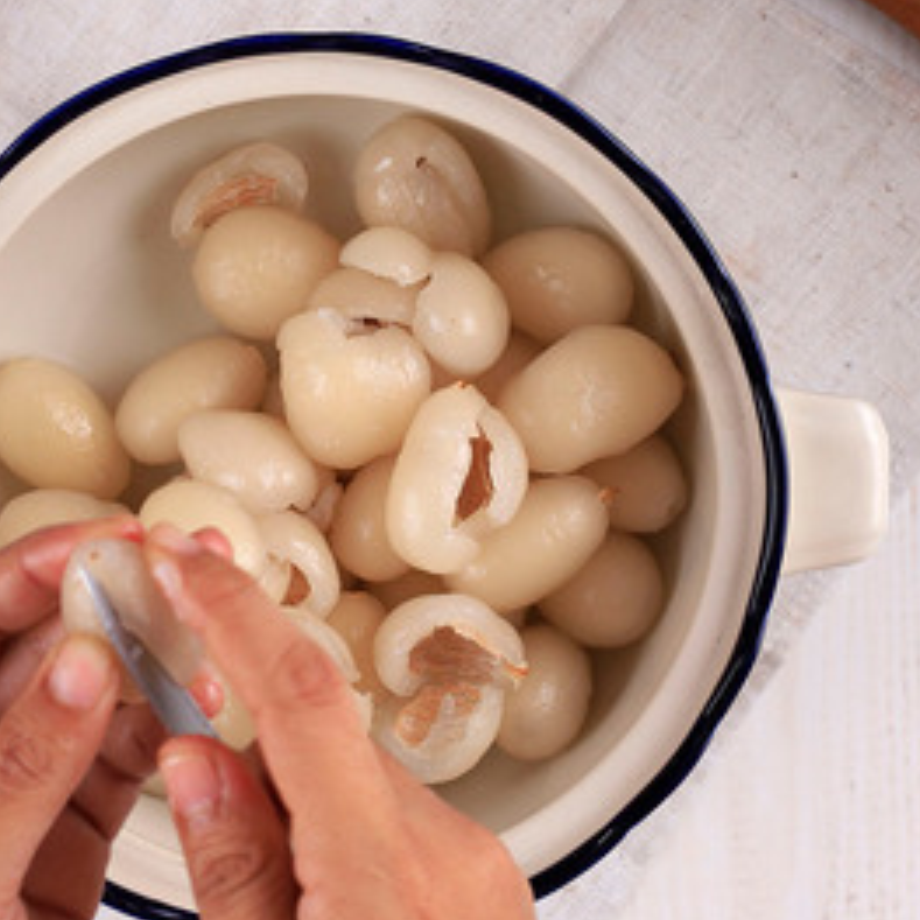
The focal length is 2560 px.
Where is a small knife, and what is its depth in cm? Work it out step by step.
Location: (145, 669)
Endpoints: (75, 568), (197, 736)
Apparent span = sqrt((197 - 75)^2 + (736 - 568)^2) = 208 px
Real span ≈ 4.4 cm
Distance = focal length * real span / apparent span = 2560 * 4.4 / 208 = 54.2 cm
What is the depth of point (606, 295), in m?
0.620
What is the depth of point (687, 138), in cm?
72.3
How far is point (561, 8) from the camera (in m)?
0.724
